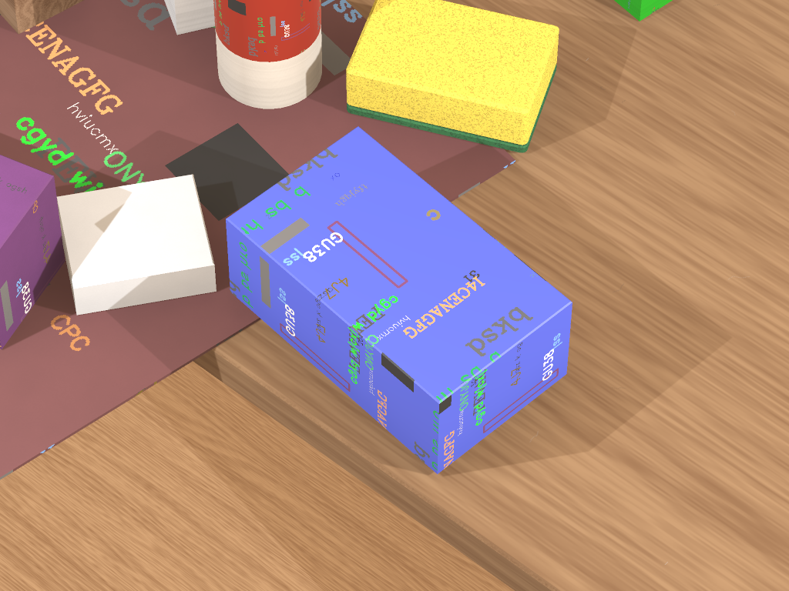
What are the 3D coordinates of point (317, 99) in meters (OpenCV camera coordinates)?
(-0.044, -0.112, 1.766)

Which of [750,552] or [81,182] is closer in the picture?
[750,552]

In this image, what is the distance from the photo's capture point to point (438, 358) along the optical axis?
1.574m

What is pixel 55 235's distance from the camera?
1.666 meters

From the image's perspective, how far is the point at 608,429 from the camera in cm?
162.9

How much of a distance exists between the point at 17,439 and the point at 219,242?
167mm

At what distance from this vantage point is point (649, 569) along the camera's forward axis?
157.6 cm

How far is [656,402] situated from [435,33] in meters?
0.259

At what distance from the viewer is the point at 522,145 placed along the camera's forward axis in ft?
5.701

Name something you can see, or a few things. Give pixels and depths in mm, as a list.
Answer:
- sponge [453,71]: 1730 mm

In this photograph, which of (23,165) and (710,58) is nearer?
(23,165)

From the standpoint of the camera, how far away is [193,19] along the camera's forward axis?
1789 millimetres

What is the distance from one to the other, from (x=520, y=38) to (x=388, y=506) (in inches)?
30.76

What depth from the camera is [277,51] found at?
172.4 centimetres

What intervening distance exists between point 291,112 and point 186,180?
9.4 centimetres

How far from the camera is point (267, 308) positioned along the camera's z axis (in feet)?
5.428

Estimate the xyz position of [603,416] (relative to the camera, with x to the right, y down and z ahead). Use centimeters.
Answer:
(11.1, 6.4, 163.4)

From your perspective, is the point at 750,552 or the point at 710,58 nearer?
the point at 750,552
